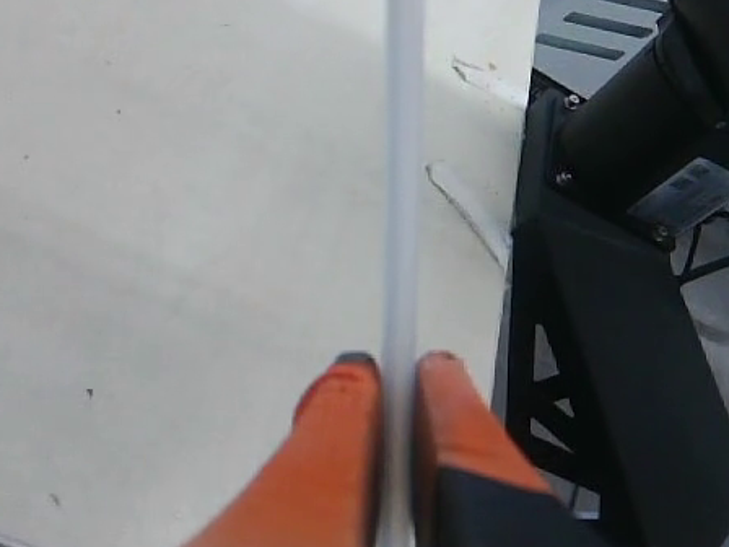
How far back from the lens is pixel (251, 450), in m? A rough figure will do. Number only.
0.32
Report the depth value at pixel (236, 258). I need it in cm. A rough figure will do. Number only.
36
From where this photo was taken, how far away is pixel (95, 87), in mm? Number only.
371
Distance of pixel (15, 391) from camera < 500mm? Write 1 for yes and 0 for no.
1
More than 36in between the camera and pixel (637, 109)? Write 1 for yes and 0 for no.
0
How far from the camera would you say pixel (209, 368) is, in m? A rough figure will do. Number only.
0.33
